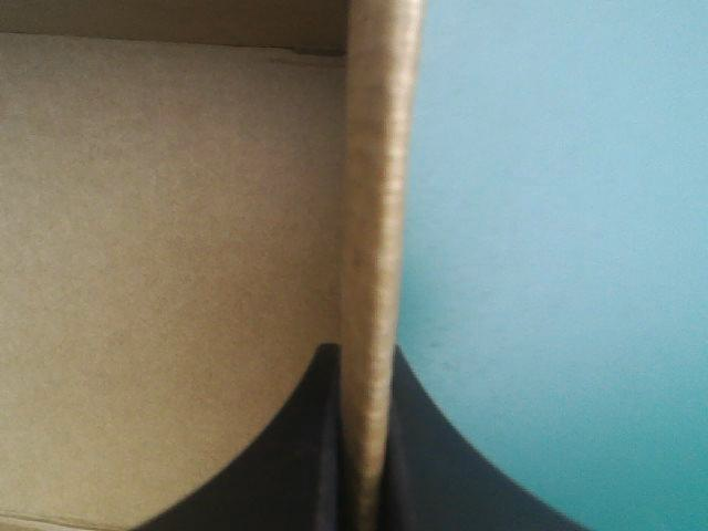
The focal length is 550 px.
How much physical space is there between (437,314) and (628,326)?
9.0cm

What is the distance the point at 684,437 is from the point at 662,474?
0.068 ft

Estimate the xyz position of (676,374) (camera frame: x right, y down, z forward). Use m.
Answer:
(0.154, 0.064, 0.263)

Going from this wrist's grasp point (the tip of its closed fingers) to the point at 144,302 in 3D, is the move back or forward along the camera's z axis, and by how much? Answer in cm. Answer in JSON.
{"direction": "forward", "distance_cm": 6.3}

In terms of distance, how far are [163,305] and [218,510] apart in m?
0.134

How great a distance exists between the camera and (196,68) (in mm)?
170

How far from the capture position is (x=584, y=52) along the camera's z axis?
0.804 ft

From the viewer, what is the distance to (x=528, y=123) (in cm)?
25.0

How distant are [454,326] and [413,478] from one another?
196 millimetres

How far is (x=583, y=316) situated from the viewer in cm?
26.0

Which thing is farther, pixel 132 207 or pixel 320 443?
pixel 132 207

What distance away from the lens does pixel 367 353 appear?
0.076 m

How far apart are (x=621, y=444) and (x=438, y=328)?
0.104m

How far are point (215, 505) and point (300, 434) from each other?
0.020 meters

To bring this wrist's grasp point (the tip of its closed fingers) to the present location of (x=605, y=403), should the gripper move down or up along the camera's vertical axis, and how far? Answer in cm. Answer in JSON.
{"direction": "down", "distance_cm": 4.6}

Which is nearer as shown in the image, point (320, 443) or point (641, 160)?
point (320, 443)

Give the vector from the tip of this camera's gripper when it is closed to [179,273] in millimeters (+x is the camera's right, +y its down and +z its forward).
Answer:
(-59, -21, 61)

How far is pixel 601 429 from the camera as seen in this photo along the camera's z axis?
0.264 m

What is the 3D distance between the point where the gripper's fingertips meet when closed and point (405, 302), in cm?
14.2

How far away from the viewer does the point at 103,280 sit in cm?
18.4

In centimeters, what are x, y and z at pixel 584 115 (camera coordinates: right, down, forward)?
(10.5, -5.6, 25.0)

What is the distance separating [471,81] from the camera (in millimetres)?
247

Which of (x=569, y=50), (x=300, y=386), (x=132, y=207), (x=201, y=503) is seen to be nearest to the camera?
(x=201, y=503)

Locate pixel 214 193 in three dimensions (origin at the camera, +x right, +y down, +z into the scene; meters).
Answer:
(-0.045, -0.015, 0.177)

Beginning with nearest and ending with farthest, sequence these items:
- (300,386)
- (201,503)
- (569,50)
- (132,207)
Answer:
1. (201,503)
2. (300,386)
3. (132,207)
4. (569,50)

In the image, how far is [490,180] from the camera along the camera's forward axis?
25.4cm
